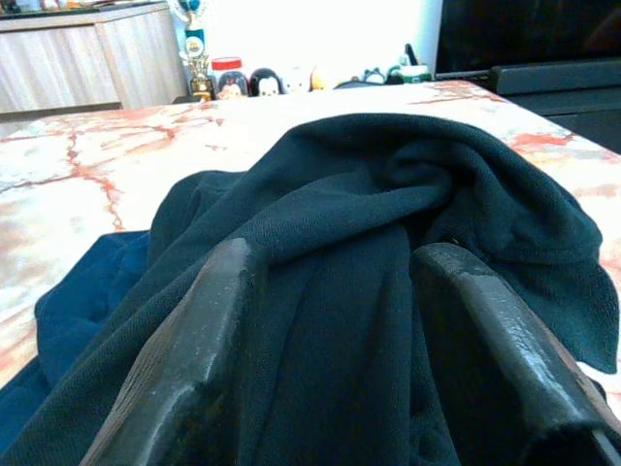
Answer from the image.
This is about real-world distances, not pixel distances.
What's the distance between the spot at pixel (180, 49) and the spot at pixel (72, 60)? Reply in plain English. -> 48.3 cm
Which of these two is further from the camera: the spot at pixel (352, 392), the spot at pixel (72, 60)? Reply in plain English. -> Probably the spot at pixel (72, 60).
Which is nearest the camera out of the spot at pixel (382, 170) and the spot at pixel (320, 391)? Reply in plain English. -> The nearer one is the spot at pixel (320, 391).
Of the two, the spot at pixel (238, 149) and the spot at pixel (180, 49), which one is farther back? Reply in plain English. -> The spot at pixel (180, 49), by depth.
How far off is the spot at pixel (231, 422) from whoever took this picture? Reply in plain English. -> Roughly 6.2 cm.
How far does the spot at pixel (231, 422) sit from the spot at pixel (352, 392)? Reply in plain English. -> Roughly 5.9 cm in a straight line.
